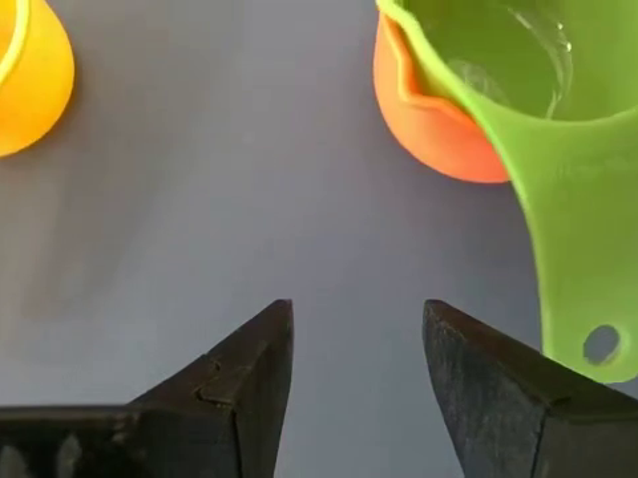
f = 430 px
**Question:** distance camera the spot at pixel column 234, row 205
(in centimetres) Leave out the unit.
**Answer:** 14.9

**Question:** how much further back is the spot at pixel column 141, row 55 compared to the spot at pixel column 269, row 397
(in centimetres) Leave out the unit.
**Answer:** 8.6

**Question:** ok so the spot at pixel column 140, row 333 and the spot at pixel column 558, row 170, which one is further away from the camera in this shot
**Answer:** spot at pixel column 140, row 333

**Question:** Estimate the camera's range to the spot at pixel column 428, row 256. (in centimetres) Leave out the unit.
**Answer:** 14.6

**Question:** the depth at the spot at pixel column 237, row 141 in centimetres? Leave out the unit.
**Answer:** 15.5

